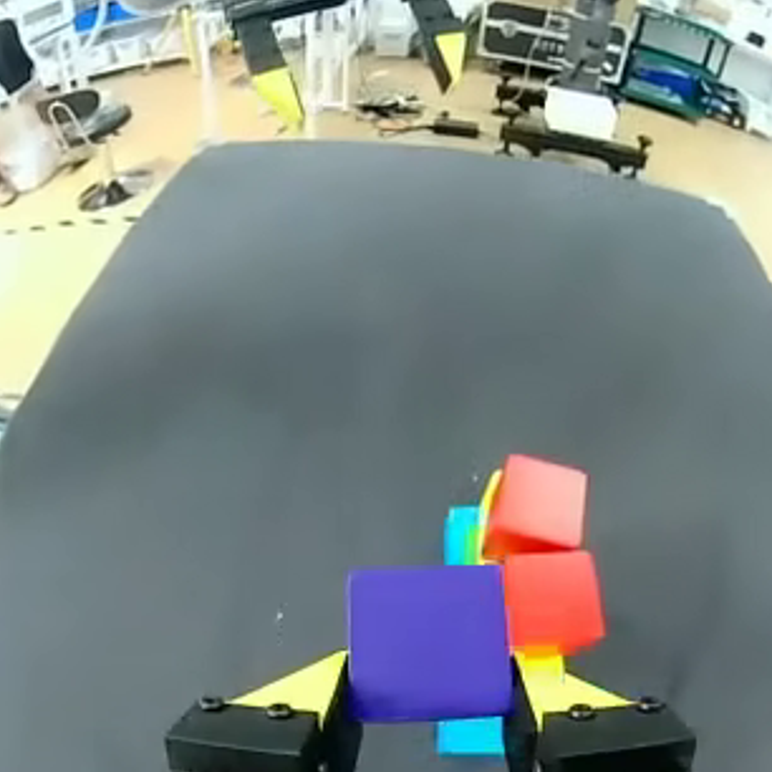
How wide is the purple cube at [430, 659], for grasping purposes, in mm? Approx. 28 millimetres.
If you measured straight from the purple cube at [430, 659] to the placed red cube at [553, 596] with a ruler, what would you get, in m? Approx. 0.079 metres.
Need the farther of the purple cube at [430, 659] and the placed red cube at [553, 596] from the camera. The placed red cube.
